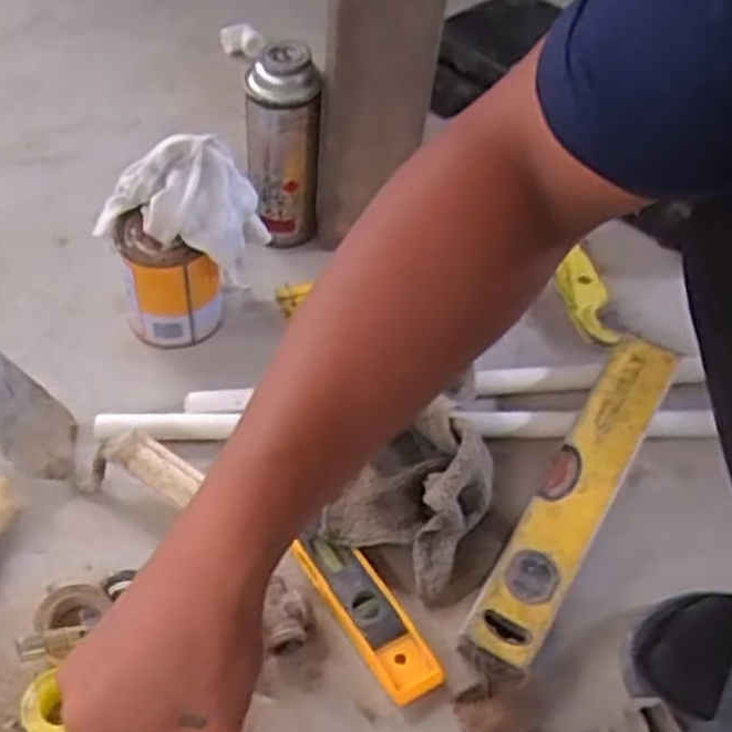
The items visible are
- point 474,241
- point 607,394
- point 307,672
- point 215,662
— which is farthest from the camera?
point 607,394

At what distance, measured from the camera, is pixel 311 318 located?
375 mm

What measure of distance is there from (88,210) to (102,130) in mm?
158

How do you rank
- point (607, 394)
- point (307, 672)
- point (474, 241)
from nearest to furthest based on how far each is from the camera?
point (474, 241) → point (307, 672) → point (607, 394)

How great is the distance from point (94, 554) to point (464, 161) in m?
0.400

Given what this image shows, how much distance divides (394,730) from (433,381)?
270mm

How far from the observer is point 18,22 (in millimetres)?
1114

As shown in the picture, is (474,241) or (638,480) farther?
(638,480)

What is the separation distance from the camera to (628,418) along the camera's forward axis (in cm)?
66.8

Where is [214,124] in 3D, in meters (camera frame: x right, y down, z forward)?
(-0.184, -0.286, 1.013)

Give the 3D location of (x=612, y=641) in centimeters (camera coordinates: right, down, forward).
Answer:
(16.4, 18.8, 59.2)

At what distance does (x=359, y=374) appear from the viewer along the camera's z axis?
36.7 centimetres

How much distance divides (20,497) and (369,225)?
1.240 feet

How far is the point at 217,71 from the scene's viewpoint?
1045 mm

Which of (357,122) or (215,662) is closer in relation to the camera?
(215,662)

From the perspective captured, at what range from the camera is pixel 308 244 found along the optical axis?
83.0 centimetres

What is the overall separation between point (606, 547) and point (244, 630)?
37.0 centimetres

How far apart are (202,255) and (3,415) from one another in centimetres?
20.1

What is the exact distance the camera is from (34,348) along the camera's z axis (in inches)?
28.97

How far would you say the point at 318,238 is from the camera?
0.837m

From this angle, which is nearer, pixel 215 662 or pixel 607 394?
pixel 215 662

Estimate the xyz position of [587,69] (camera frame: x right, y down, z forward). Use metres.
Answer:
(0.076, -0.104, 0.323)

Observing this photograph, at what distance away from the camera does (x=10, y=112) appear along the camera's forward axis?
100.9cm
